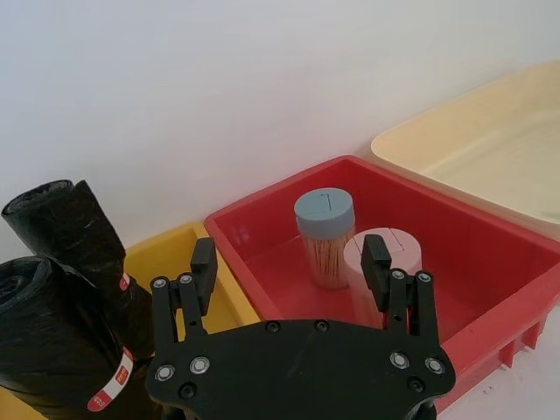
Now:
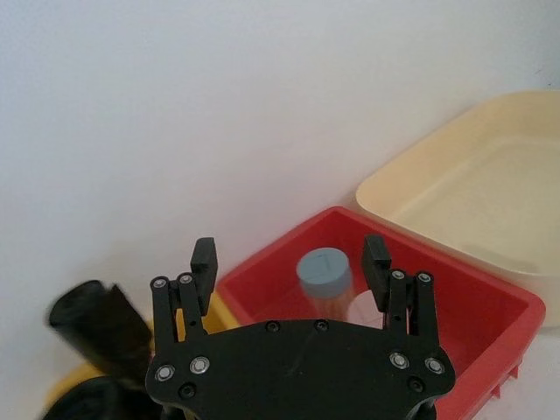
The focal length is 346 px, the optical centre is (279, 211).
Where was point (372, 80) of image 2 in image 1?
[405, 18]
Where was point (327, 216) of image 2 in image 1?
[337, 164]
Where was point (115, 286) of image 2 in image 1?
[82, 181]
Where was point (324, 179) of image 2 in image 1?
[338, 124]
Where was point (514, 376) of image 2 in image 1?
[531, 346]
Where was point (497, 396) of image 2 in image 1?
[508, 367]
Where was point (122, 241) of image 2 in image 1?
[105, 149]
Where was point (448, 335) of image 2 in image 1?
[457, 297]
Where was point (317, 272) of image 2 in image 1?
[316, 209]
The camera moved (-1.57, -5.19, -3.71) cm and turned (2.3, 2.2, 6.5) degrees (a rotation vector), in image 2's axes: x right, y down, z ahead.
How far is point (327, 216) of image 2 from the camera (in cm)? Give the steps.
Match in image 1: (337, 164)
Lens distortion: small
With the camera's turn undone = (337, 164) rotated by (-2.3, -2.2, -6.5) degrees = (318, 173)
Shift in y = 173 - 216 = -43 px
Pixels from centre = 173 - 211 = -38 px
Depth = (focal length * move down - pixels from centre * move ahead) / shift = (346 * (-5.19) - (-38) * (-3.71)) / (-43) = (-1795.74 - 140.98) / (-43) = -1936.72 / (-43) = 45.0 cm
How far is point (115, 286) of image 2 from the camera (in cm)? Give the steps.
Match in image 1: (82, 181)
Lens distortion: small
With the camera's turn undone = (82, 181) rotated by (-2.3, -2.2, -6.5) degrees = (63, 218)
Shift in y = 218 - 286 = -68 px
Pixels from centre = 218 - 211 = 7 px
Depth = (focal length * move down - pixels from centre * move ahead) / shift = (346 * (-5.19) - 7 * (-3.71)) / (-68) = (-1795.74 - (-25.97)) / (-68) = -1769.77 / (-68) = 26.0 cm
